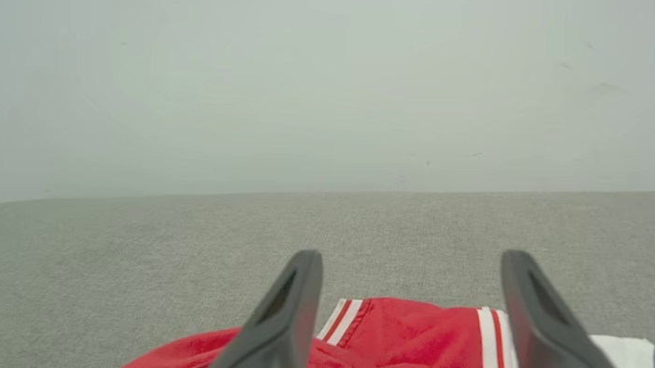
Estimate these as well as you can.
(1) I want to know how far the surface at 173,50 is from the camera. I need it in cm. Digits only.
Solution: 68.3
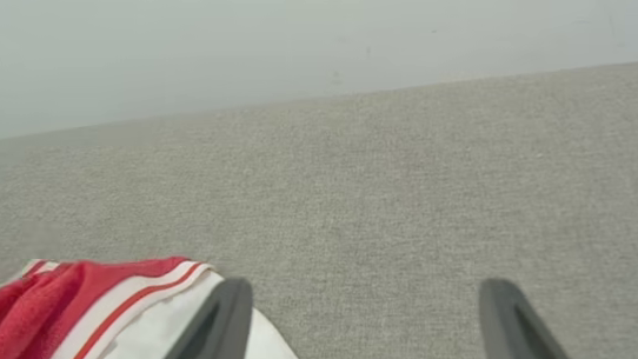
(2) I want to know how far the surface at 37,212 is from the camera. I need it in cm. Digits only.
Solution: 38.1
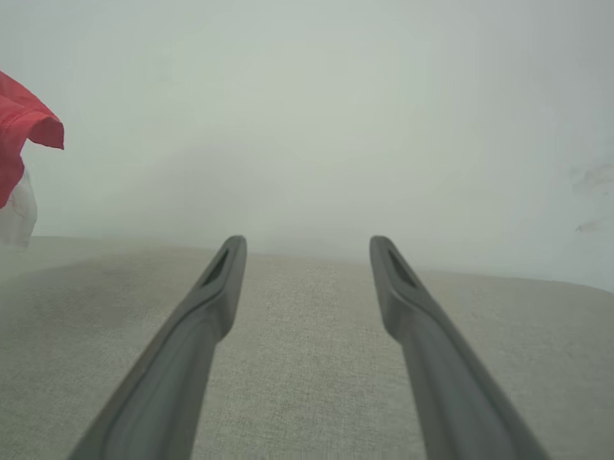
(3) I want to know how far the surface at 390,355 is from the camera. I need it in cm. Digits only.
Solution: 29.4
